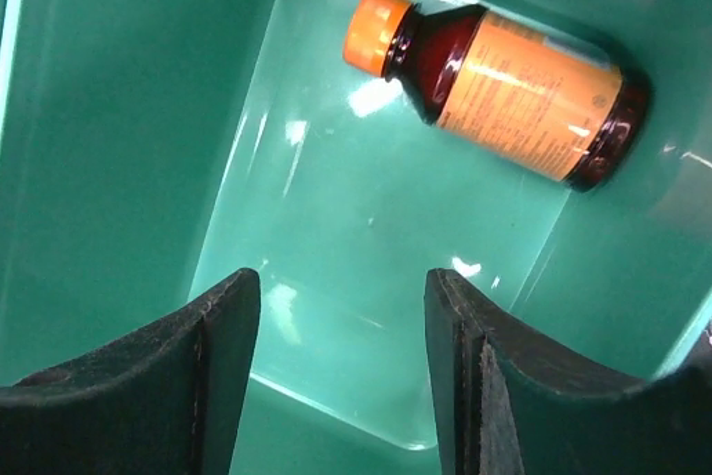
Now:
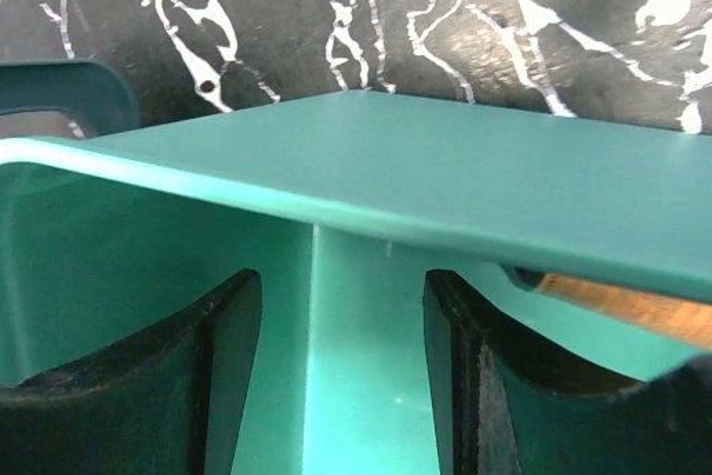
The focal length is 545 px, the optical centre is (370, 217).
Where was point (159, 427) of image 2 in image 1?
on the gripper
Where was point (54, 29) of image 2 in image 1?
out of view
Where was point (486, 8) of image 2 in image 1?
out of view
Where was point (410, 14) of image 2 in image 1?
out of view
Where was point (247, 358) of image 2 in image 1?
on the gripper
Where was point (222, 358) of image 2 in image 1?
on the gripper
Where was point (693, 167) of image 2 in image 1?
out of view
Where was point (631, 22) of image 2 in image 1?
out of view
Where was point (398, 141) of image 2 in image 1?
out of view
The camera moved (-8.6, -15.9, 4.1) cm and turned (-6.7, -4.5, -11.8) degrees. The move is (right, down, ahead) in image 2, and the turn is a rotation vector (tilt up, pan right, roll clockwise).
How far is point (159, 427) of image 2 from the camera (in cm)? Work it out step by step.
In image 1: it moves with the camera, so can't triangulate
Depth ≈ 7.2 cm
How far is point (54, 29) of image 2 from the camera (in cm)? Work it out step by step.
In image 1: out of view, so can't triangulate
Depth ≈ 21.3 cm
